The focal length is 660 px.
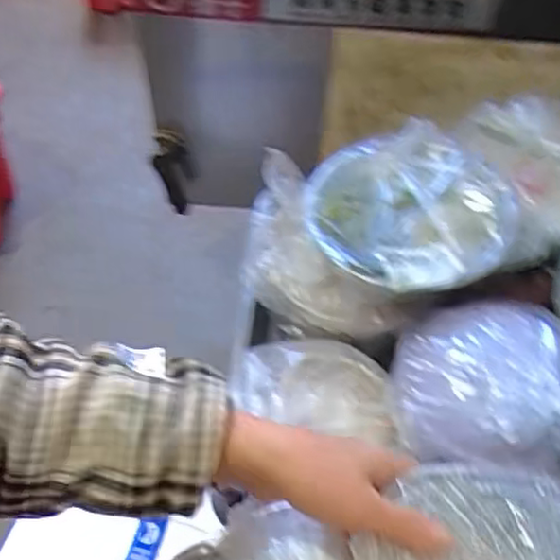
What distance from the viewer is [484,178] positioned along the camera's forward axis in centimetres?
53.8

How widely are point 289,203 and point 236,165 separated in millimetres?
843

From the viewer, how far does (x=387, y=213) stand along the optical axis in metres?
0.548

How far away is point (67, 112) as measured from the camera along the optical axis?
6.971 feet

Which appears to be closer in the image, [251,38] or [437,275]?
[437,275]

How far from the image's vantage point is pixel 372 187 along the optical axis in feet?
1.822

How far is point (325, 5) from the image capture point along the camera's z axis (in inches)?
43.23

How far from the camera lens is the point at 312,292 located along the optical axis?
22.59 inches

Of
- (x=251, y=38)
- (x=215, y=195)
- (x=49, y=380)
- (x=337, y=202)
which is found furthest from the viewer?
(x=251, y=38)

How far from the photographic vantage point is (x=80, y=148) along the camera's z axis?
1.999 m

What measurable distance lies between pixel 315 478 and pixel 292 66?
1646mm

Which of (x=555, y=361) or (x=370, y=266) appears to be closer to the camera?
(x=555, y=361)

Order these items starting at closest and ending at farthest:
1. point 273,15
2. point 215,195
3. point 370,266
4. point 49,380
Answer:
point 49,380 → point 370,266 → point 273,15 → point 215,195

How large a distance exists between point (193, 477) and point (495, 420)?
0.199 metres

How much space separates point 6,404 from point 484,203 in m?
0.379

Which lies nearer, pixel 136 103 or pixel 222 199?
pixel 222 199

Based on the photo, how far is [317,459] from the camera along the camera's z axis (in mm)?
374

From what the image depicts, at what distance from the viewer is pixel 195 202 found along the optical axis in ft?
4.959

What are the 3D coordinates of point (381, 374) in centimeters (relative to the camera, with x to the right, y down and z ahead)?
(8.4, 7.8, 54.5)

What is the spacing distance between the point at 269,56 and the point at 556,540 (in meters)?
1.669

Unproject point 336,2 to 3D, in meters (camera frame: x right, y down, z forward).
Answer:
(0.092, -0.457, 1.094)

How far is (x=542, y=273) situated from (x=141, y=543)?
2.539 ft

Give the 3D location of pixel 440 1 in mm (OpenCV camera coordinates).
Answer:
(250, -434, 1040)
